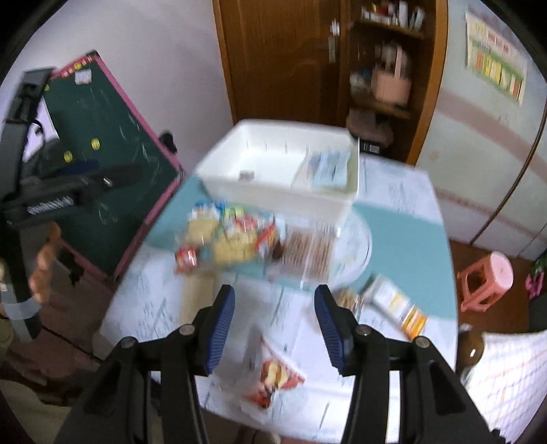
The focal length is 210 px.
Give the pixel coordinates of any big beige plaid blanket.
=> No big beige plaid blanket in view, so I can't say.
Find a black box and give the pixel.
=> No black box in view, so I can't say.
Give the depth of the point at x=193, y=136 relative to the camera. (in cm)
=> Approximately 117.7 cm
